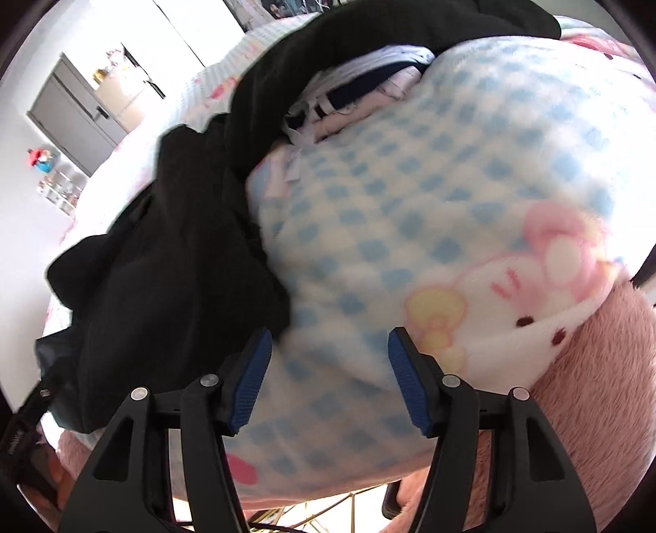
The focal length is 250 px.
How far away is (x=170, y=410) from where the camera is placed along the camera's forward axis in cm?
6.3

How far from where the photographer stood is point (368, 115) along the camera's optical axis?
0.248 m

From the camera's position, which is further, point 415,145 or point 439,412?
point 415,145

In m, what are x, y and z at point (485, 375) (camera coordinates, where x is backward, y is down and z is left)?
(-0.099, 0.051, -0.078)

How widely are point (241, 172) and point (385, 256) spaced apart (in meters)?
0.211

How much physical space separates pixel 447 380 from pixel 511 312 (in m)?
0.065

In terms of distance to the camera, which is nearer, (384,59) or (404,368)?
(404,368)

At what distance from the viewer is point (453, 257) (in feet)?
0.435

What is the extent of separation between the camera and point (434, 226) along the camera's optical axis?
144mm

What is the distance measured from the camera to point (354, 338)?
0.137 m

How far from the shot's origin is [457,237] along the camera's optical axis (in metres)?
0.135

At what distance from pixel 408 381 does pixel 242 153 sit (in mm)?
282

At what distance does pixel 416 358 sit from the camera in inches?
3.48

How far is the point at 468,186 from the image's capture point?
0.476 feet

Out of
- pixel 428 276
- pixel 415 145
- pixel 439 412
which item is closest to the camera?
pixel 439 412

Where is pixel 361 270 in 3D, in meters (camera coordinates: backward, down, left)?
(-0.152, 0.000, -0.021)

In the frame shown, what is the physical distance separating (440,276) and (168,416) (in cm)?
14.1

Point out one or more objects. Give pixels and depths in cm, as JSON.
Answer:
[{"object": "white-and-navy striped garment", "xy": [369, 82], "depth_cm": 22.6}, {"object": "blue-checked blanket", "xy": [430, 213], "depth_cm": 14.7}]
